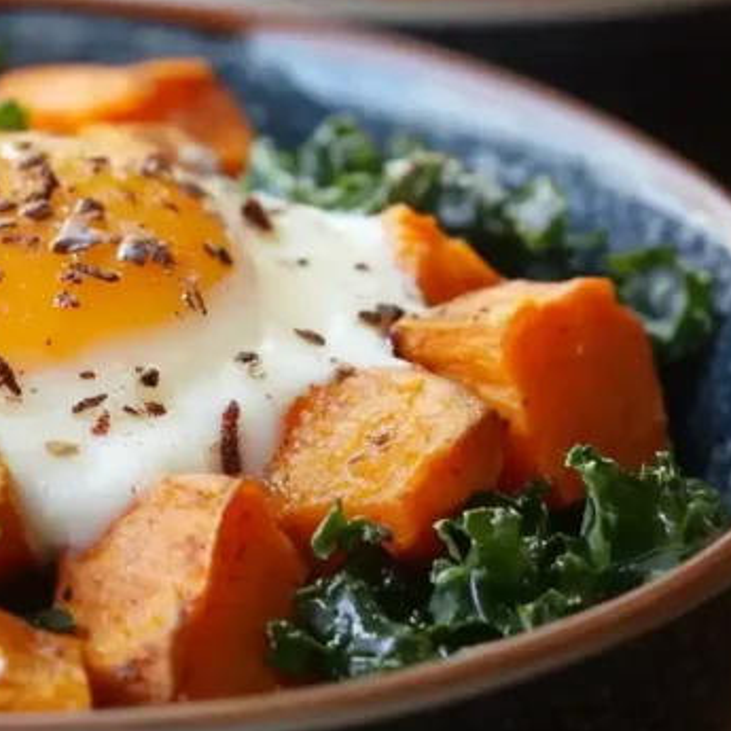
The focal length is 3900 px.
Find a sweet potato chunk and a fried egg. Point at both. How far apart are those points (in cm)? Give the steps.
Sweet potato chunk: at (547, 371), depth ≈ 37.4 cm
Fried egg: at (22, 310), depth ≈ 37.2 cm
Gap across the image ≈ 5.1 cm
Depth gap = 37.4 − 37.2 = 0.2 cm
Straight-line distance = √(gap across the image² + depth gap²) = √(5.1² + 0.2²) = 5.1 cm
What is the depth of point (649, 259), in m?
0.407
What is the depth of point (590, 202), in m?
0.421
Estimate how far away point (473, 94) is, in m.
0.432
